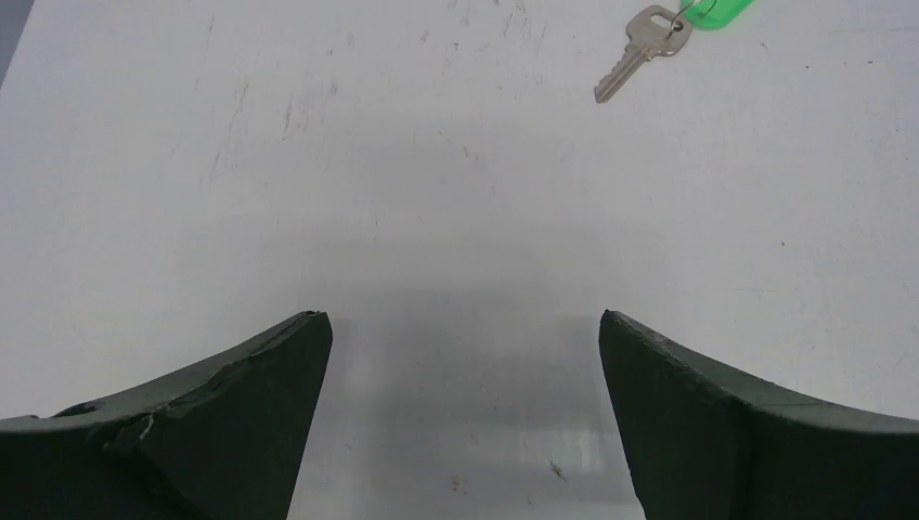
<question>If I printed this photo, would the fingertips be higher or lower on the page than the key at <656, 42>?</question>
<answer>lower</answer>
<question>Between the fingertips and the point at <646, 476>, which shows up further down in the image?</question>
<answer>the point at <646, 476></answer>
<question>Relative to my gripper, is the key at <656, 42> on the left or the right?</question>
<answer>right</answer>
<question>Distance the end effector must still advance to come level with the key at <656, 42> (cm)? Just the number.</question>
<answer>12.3</answer>
